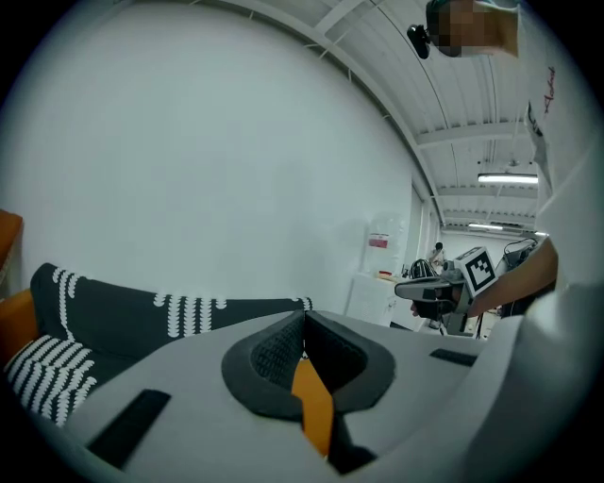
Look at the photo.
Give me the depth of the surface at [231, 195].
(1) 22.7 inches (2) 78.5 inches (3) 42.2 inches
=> (1)
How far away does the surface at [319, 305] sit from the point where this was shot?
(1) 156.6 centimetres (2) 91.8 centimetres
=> (2)
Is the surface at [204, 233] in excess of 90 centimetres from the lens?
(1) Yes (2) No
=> (2)
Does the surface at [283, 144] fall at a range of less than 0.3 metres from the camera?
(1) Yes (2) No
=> (2)
